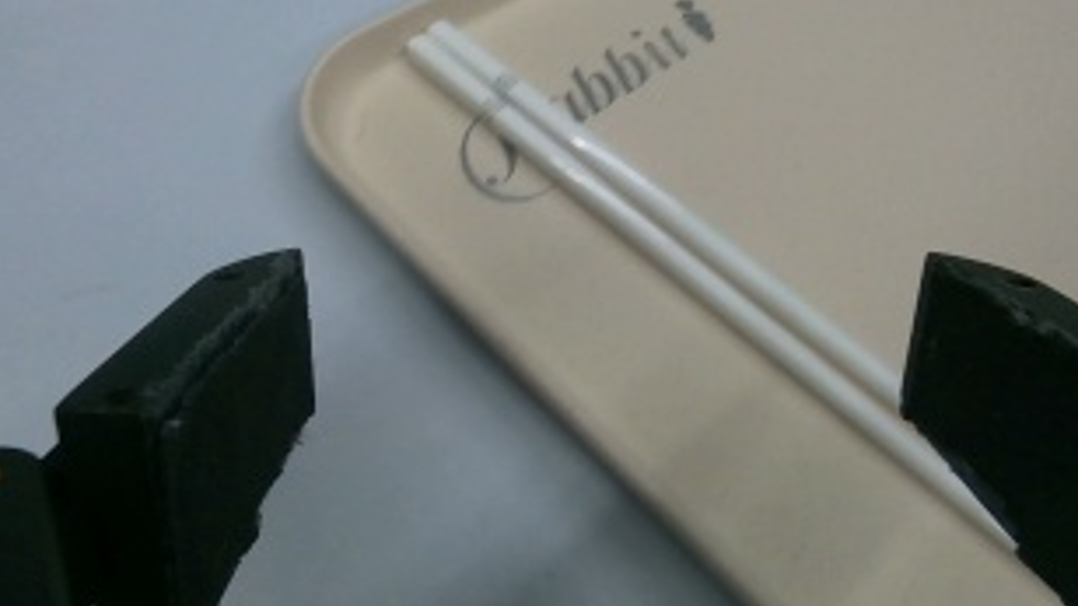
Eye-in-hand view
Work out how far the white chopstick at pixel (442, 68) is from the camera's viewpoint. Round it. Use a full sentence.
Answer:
Seen from the camera, the white chopstick at pixel (442, 68) lies at a depth of 22 cm.
